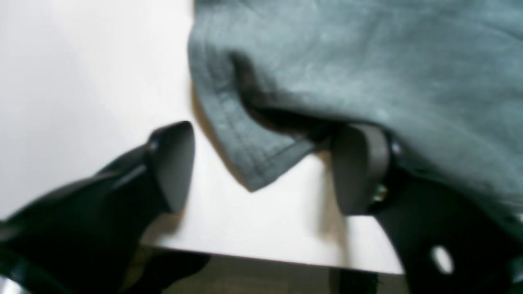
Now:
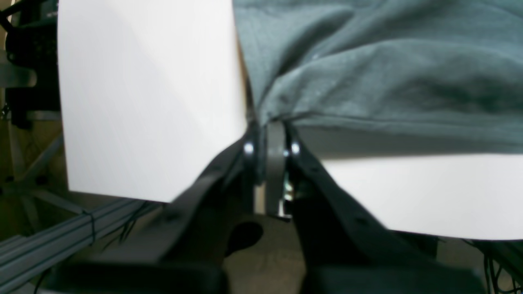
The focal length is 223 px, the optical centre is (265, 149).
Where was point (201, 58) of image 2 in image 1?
[127, 22]
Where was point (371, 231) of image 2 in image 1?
on the gripper
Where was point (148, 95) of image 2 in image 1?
[43, 67]
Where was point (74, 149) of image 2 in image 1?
out of view
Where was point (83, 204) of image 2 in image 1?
out of view
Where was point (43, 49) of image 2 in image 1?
out of view
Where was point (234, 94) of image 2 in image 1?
[172, 77]
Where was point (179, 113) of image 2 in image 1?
[88, 97]
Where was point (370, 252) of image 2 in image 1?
on the gripper
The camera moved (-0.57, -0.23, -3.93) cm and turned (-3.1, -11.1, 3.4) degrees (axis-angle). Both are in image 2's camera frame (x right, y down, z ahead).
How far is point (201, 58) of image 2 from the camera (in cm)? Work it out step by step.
In image 1: (127, 22)
Lens distortion: small
With the camera's turn undone = (127, 22) rotated by (3.1, 11.1, -3.4) degrees = (171, 26)
Shift in y = 26 - 58 = -32 px
Pixels from centre = 26 - 149 = -123 px
Depth = (focal length × move down - pixels from centre × move ahead) / shift = (223 × (-0.23) - (-123) × (-3.93)) / (-32) = (-51.29 - 483.39) / (-32) = -534.68 / (-32) = 16.7 cm
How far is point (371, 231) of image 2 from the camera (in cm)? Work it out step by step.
In image 1: it moves with the camera, so can't triangulate
Depth ≈ 5.9 cm
